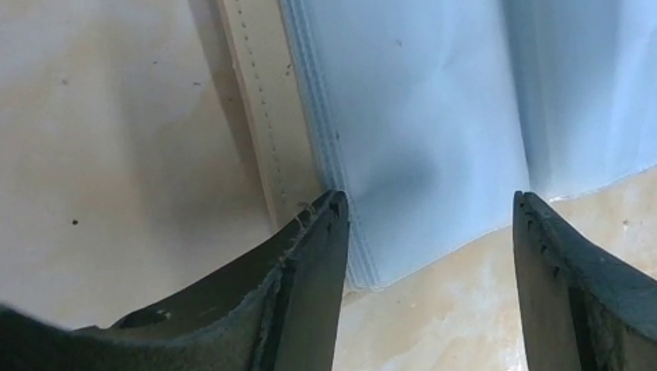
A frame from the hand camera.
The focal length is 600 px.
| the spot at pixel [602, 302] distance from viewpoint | 0.08 m. |
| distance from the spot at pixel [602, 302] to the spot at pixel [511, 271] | 0.12 m. |
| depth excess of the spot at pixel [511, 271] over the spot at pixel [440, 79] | 0.04 m. |
